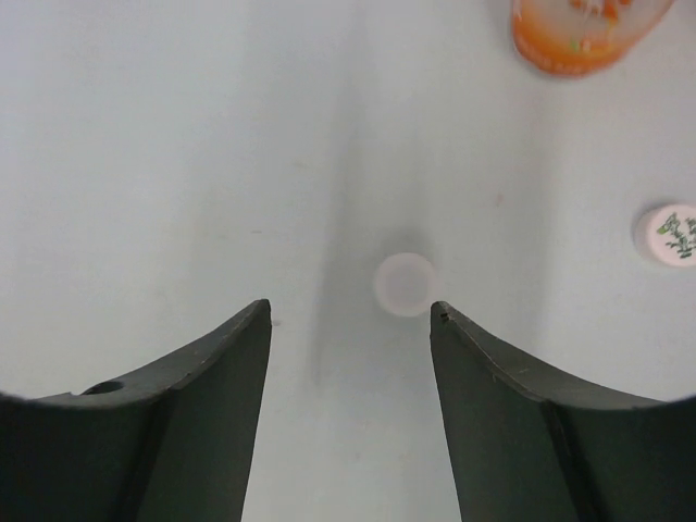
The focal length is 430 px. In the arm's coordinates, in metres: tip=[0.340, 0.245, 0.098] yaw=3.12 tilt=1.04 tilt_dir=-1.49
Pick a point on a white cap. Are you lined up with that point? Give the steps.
White cap: pixel (405, 277)
Spot straight below the gripper: (379, 316)
Gap right in the picture ≈ 0.014 m
Gap up in the picture ≈ 0.021 m
Picture right, in the arm's axes = (cos(yaw), sin(yaw)) = (cos(3.12), sin(3.12)) = (-1.000, 0.022)
Picture up, in the arm's axes = (-sin(yaw), cos(yaw)) = (-0.022, -1.000)
Move = gap right * picture right + gap up * picture up = 0.014 * (-1.000, 0.022) + 0.021 * (-0.022, -1.000) = (-0.014, -0.021) m
Goal = tip + move = (0.340, 0.245) + (-0.014, -0.021) = (0.326, 0.224) m
Length of the move = sqrt((-0.014)^2 + (-0.021)^2) = 0.025 m
Lined up (within 0.02 m)? 0.025 >= 0.02, so no
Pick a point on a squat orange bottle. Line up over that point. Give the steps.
Squat orange bottle: pixel (567, 37)
Spot straight below the gripper: (379, 316)
Gap right in the picture ≈ 0.092 m
Gap up in the picture ≈ 0.123 m
Picture right, in the arm's axes = (cos(yaw), sin(yaw)) = (cos(3.12), sin(3.12)) = (-1.000, 0.022)
Picture up, in the arm's axes = (-sin(yaw), cos(yaw)) = (-0.022, -1.000)
Move = gap right * picture right + gap up * picture up = 0.092 * (-1.000, 0.022) + 0.123 * (-0.022, -1.000) = (-0.095, -0.121) m
Goal = tip + move = (0.340, 0.245) + (-0.095, -0.121) = (0.245, 0.124) m
Length of the move = sqrt((-0.095)^2 + (-0.121)^2) = 0.154 m
Lined up before the move (within 0.02 m)? 0.154 >= 0.02, so no
